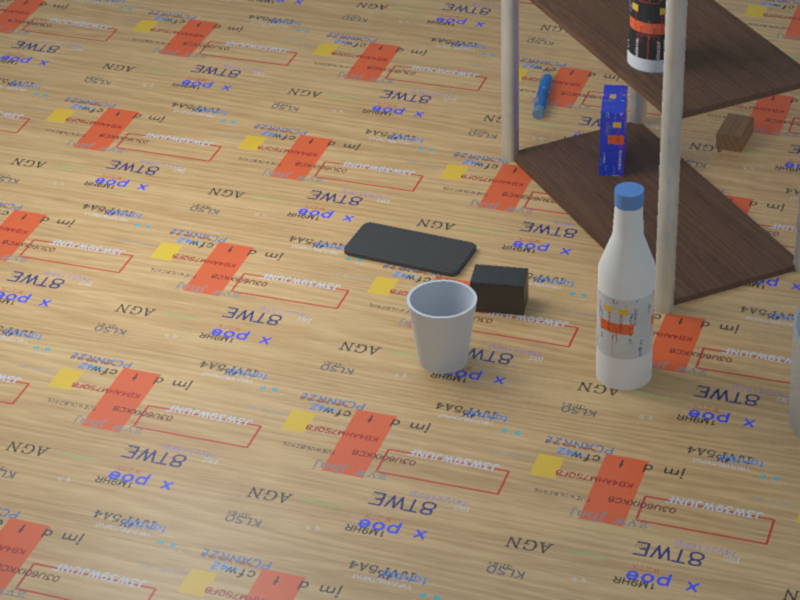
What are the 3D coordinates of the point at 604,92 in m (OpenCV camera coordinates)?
(0.251, -0.255, 2.741)

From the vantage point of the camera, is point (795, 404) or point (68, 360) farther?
point (68, 360)

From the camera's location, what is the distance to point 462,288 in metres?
2.42

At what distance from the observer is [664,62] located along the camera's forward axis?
233.9 cm

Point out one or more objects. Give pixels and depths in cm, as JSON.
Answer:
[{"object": "marker", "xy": [542, 95], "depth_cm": 291.0}, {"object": "bottle", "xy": [626, 297], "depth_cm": 231.9}]

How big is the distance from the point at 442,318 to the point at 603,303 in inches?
6.74

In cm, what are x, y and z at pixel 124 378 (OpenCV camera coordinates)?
(-30.0, 8.5, 242.9)

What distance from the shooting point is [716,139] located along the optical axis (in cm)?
280.3

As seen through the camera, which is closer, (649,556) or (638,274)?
(649,556)

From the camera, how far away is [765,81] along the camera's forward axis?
2.43 metres

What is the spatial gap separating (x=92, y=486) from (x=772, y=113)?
1.09m

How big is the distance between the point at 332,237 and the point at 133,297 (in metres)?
0.26

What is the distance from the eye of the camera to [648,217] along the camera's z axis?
2.66 metres

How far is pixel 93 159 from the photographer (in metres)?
2.83

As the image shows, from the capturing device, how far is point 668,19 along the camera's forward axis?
230.7cm

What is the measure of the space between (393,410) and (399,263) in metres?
0.28

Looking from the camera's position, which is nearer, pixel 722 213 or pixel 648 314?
pixel 648 314

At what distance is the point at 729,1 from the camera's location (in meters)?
3.16
